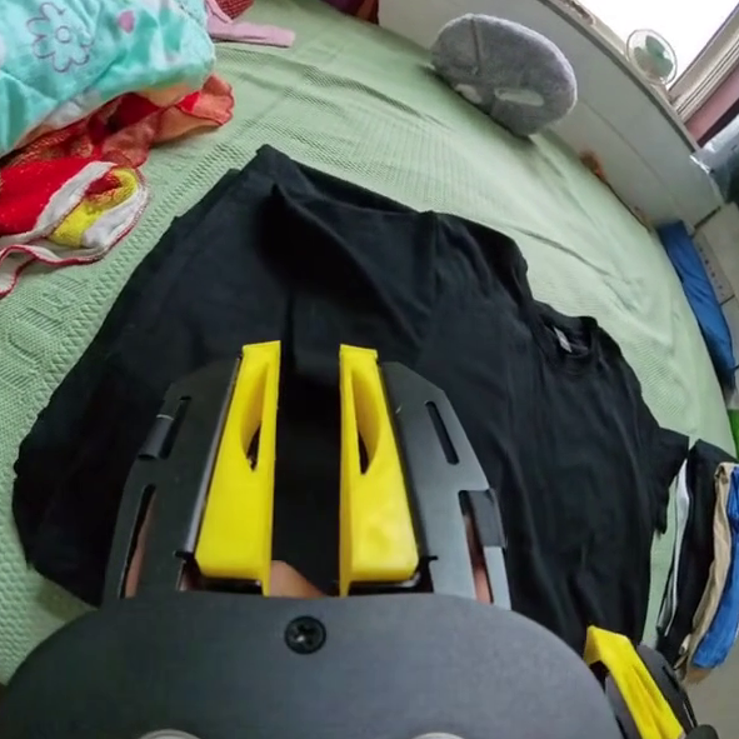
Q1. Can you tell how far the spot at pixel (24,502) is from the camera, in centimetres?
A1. About 15.9 cm from the camera.

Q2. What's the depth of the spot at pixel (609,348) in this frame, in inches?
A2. Roughly 22.1 in.

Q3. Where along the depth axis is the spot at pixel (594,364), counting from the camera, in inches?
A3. It's roughly 20.8 in from the lens.

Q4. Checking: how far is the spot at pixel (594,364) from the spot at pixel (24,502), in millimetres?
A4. About 730 mm apart.

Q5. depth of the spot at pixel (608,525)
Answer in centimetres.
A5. 42.7 cm or so.

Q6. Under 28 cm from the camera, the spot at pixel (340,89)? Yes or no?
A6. no

